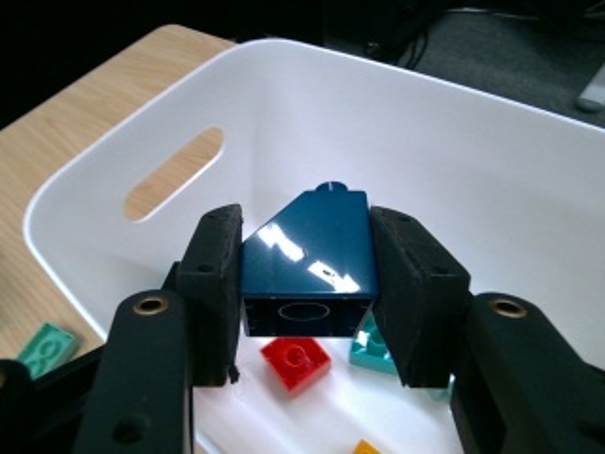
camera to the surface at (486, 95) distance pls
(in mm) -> That's 191 millimetres.
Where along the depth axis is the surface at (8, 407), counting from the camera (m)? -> Roughly 0.051 metres from the viewpoint.
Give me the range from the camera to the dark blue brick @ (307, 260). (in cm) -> Depth: 9.9 centimetres.
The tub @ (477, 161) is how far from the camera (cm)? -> That's 21.6 centimetres.
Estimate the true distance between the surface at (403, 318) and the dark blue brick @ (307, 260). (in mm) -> They're about 27 millimetres apart.
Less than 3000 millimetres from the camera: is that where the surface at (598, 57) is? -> yes
